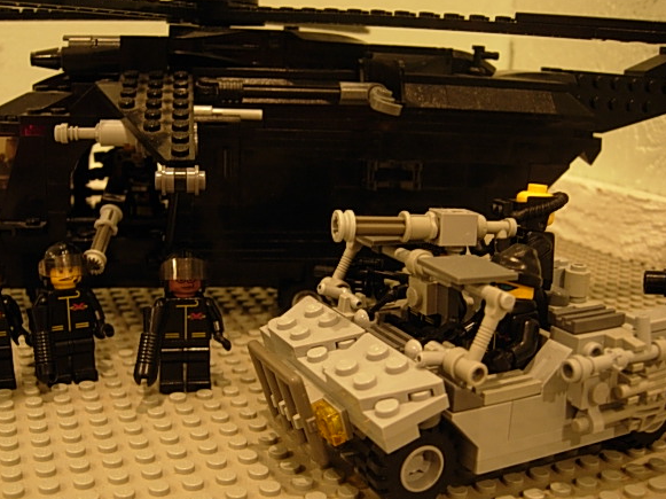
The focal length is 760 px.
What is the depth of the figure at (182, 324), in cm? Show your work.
Endpoints: (182, 256), (182, 392)
True span ≈ 4.2 cm
Apparent span = 392 - 256 = 136 px
Distance from the camera = focal length × true span / apparent span = 760 × 4.2 / 136 = 23.5 cm
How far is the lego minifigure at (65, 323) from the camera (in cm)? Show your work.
Endpoints: (60, 242), (79, 383)
True span ≈ 4.3 cm
Apparent span = √((79 - 60)² + (383 - 242)²) = 142 px
Distance from the camera = focal length × true span / apparent span = 760 × 4.3 / 142 = 23.0 cm
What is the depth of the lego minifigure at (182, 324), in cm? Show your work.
Endpoints: (193, 256), (172, 393)
True span ≈ 4.2 cm
Apparent span = √((193 - 172)² + (393 - 256)²) = 139 px
Distance from the camera = focal length × true span / apparent span = 760 × 4.2 / 139 = 23.0 cm
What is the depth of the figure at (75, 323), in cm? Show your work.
Endpoints: (59, 242), (78, 383)
True span ≈ 4.3 cm
Apparent span = √((78 - 59)² + (383 - 242)²) = 142 px
Distance from the camera = focal length × true span / apparent span = 760 × 4.3 / 142 = 23.0 cm
